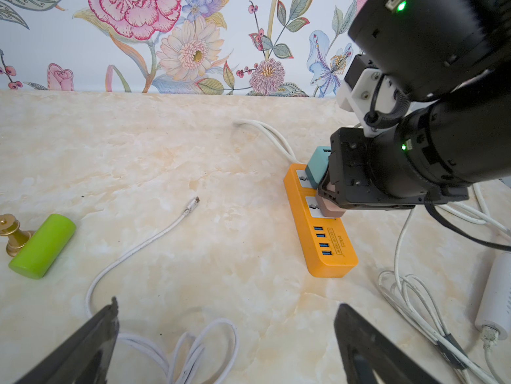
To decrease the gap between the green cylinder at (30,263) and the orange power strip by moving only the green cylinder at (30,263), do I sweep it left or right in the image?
right
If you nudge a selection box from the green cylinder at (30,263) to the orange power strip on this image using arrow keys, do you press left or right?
right
